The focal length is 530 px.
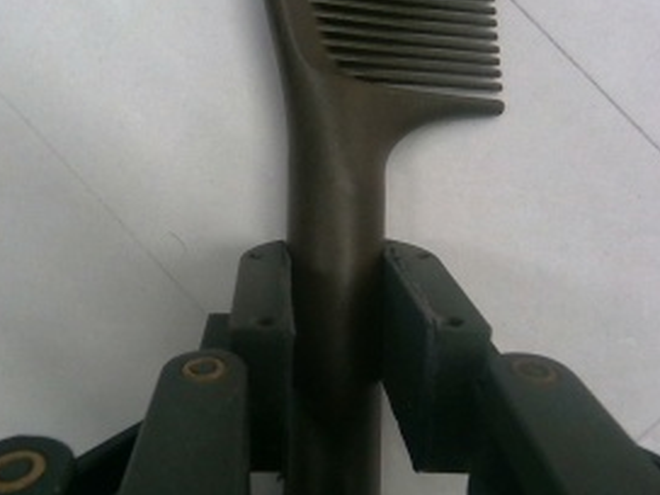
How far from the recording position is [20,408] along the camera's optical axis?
0.108 m

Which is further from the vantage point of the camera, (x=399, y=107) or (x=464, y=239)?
(x=464, y=239)

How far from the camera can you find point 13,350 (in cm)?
10.9

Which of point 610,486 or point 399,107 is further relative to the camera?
point 399,107

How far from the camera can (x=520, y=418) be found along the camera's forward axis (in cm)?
6.3

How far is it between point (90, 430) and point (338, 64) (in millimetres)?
91

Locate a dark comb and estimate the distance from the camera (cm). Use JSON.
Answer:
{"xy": [355, 154], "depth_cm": 9.0}

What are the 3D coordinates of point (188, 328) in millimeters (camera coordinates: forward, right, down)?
(111, -31, 18)

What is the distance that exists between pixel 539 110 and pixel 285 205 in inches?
2.24

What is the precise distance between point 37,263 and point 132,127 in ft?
0.118

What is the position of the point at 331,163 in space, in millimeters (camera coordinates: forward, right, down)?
(89, 0, -14)

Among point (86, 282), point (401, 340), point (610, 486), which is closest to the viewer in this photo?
point (610, 486)

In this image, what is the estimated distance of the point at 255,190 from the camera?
0.112 meters

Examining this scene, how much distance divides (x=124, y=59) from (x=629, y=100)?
4.21 inches

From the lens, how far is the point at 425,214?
0.113m

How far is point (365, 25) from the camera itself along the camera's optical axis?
0.093 meters

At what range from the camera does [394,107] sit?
0.302 feet

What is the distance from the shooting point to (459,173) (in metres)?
0.114
